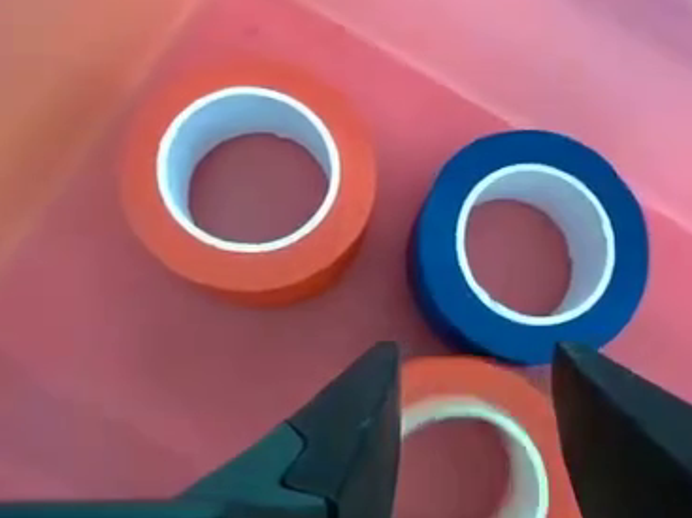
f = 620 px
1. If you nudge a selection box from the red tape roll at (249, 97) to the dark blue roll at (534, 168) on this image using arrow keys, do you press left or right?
right
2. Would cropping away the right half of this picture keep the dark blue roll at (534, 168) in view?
no
